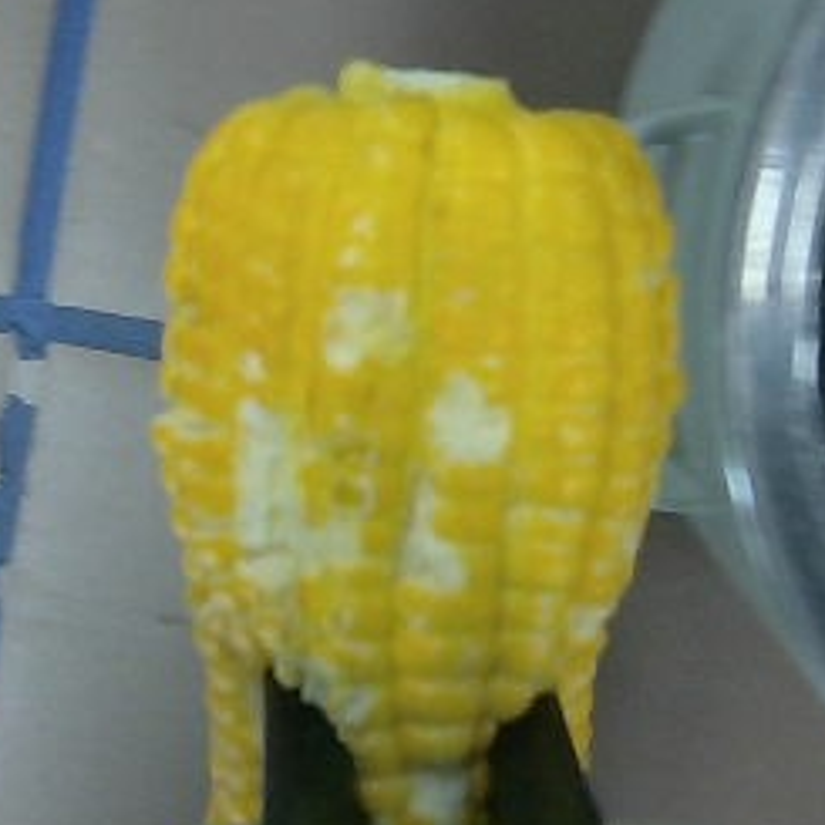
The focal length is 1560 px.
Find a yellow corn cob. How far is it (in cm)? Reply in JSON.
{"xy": [419, 365], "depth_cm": 13.2}
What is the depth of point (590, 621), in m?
0.142
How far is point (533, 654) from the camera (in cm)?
13.8
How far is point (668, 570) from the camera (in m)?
0.397
